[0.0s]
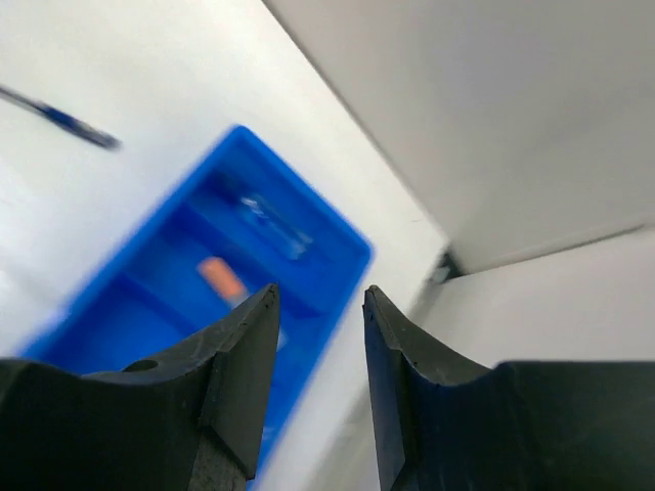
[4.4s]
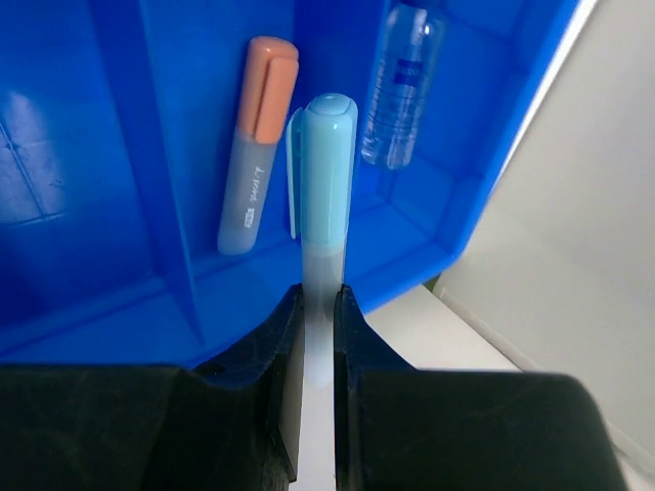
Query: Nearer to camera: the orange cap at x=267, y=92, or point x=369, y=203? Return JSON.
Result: {"result": "orange cap at x=267, y=92"}
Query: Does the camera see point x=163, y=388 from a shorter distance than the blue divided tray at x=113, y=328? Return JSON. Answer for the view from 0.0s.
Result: {"result": true}
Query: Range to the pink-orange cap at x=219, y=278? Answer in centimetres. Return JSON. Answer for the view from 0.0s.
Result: {"result_cm": 40.1}
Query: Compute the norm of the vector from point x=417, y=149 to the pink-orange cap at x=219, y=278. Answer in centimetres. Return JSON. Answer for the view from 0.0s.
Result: {"result_cm": 33.5}
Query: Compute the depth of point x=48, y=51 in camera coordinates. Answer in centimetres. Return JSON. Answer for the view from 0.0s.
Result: {"result_cm": 38.0}
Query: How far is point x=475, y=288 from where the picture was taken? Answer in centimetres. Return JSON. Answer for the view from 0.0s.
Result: {"result_cm": 61.9}
